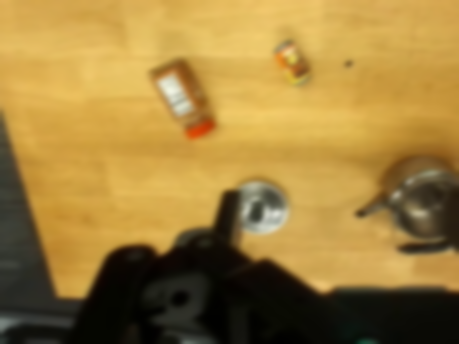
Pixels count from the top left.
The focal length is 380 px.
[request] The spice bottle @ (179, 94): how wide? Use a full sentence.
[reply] To grasp the spice bottle @ (179, 94), the gripper must open about 5.2 centimetres.
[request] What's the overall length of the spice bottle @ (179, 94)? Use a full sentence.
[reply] The length of the spice bottle @ (179, 94) is about 10.8 centimetres.
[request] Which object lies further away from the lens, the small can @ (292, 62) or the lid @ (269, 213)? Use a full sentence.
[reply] As for the small can @ (292, 62) and the lid @ (269, 213), the farther away is the lid.
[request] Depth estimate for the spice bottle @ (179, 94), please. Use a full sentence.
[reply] The range from the camera to the spice bottle @ (179, 94) is 50.8 centimetres.
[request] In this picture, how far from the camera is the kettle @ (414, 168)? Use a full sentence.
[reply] The distance from the camera to the kettle @ (414, 168) is 52.4 centimetres.
